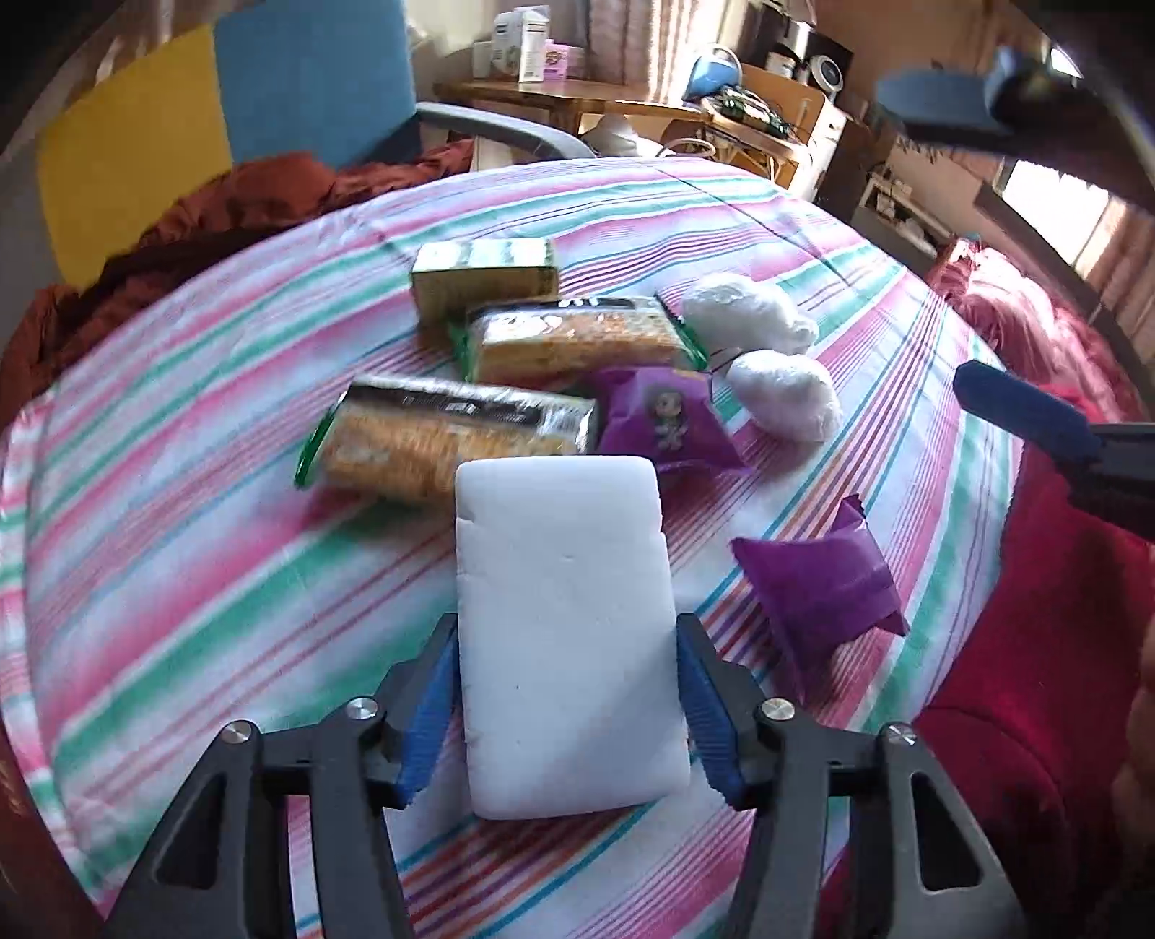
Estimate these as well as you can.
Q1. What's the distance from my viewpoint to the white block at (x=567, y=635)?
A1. Roughly 10.7 cm from the viewpoint.

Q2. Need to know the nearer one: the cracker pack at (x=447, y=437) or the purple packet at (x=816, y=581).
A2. Pretty sure it's the purple packet.

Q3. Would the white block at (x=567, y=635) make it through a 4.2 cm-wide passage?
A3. No.

